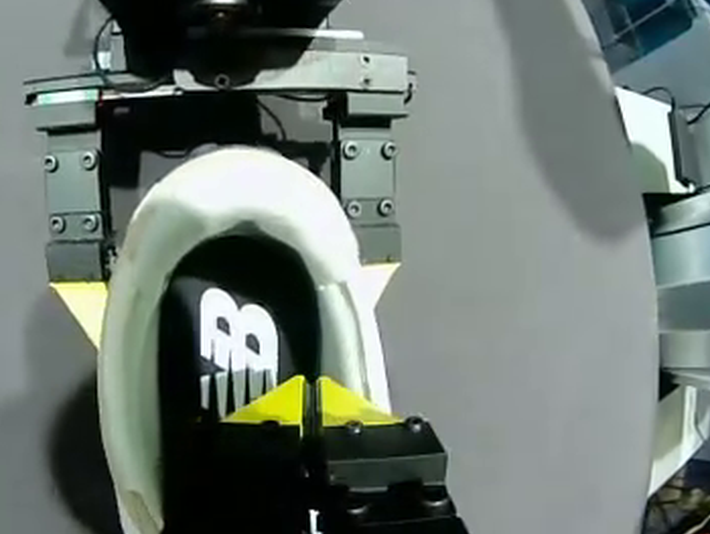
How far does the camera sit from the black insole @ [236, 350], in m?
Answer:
0.147 metres
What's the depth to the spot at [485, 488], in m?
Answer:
0.225 metres
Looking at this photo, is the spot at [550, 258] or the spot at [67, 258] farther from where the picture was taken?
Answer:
The spot at [550, 258]
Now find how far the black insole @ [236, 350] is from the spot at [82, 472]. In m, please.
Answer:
0.106 metres
